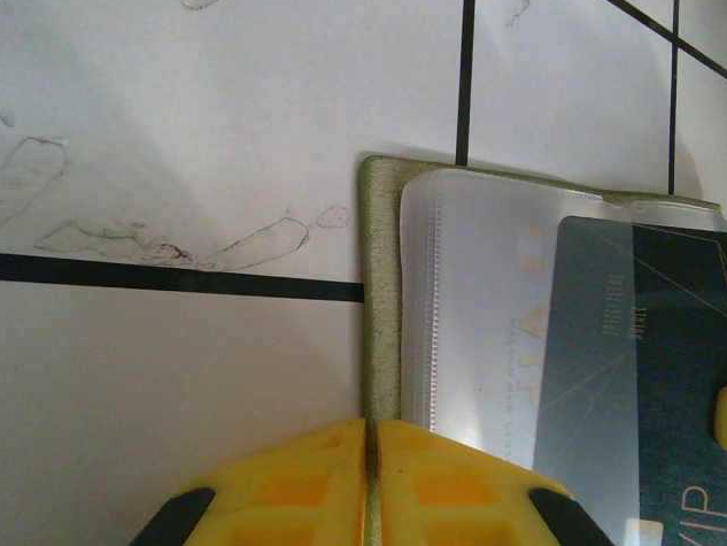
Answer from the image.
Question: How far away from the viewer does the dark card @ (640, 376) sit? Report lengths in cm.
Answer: ~10.8 cm

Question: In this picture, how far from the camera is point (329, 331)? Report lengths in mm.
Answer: ~91 mm

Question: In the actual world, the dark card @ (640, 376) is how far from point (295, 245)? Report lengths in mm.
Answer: ~87 mm

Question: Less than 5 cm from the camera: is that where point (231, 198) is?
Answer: no

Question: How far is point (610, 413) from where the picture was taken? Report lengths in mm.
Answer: ~107 mm

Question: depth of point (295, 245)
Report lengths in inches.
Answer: ~3.5 in

